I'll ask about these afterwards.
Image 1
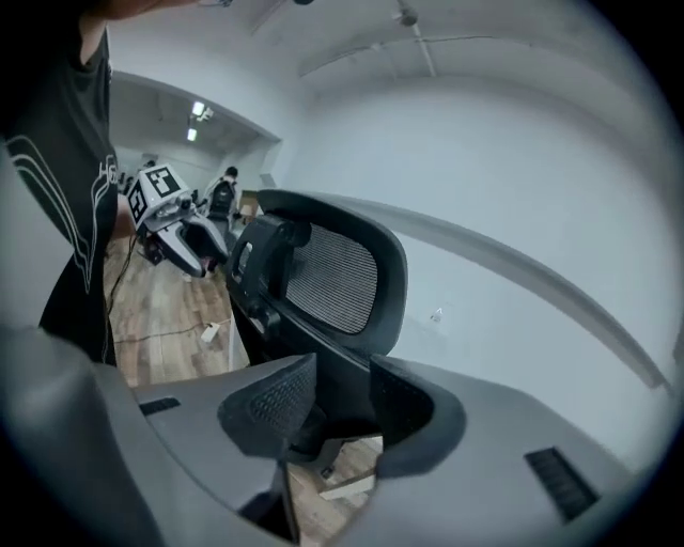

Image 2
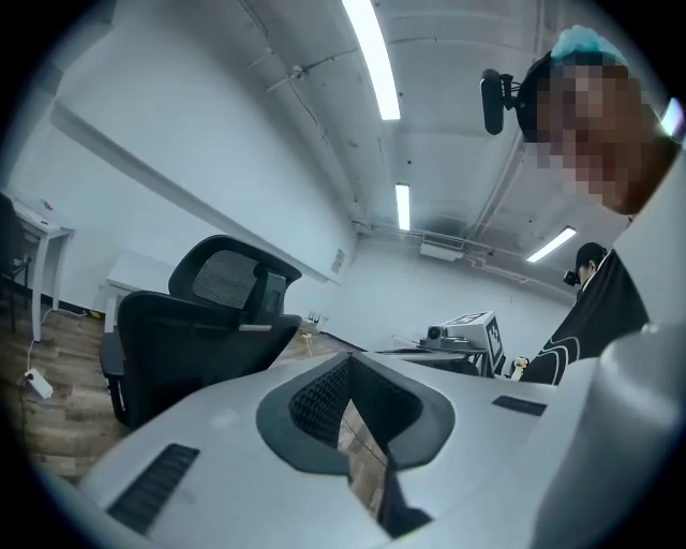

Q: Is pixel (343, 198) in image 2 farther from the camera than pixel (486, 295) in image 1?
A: Yes.
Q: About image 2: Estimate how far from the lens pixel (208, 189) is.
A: Approximately 119.8 centimetres.
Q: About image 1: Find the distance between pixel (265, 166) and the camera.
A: Approximately 186.1 centimetres.
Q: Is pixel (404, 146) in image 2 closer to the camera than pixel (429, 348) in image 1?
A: No.
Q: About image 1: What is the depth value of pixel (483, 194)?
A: Approximately 73.5 centimetres.
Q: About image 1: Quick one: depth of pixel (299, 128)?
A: Approximately 172.0 centimetres.
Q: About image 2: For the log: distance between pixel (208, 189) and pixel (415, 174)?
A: Approximately 279.6 centimetres.
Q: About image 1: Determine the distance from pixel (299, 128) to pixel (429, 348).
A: Approximately 282.6 centimetres.
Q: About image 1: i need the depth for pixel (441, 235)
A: Approximately 95.2 centimetres.
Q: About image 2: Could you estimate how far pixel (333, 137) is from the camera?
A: Approximately 191.5 centimetres.
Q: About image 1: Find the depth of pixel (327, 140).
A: Approximately 143.1 centimetres.
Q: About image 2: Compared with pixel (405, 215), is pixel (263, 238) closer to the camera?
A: Yes.
